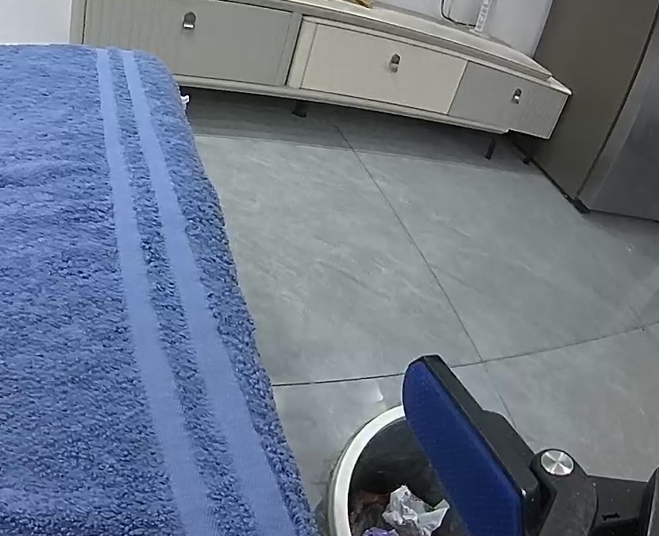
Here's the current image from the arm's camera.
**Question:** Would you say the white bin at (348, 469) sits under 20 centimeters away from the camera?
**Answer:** Nope.

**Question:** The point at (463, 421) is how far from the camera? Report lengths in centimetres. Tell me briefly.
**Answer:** 8.9 centimeters or so.

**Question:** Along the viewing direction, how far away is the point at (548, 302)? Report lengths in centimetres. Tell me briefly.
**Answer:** 125.5 centimeters.

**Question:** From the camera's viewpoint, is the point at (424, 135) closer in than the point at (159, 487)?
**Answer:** Nope.

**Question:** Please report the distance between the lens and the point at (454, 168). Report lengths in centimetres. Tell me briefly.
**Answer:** 166.7 centimeters from the camera.

